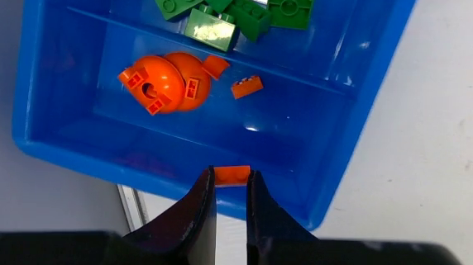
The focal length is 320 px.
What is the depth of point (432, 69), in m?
0.257
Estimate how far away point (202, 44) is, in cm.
22.5
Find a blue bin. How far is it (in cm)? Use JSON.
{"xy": [74, 150], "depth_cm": 20.1}
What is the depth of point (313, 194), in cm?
21.1
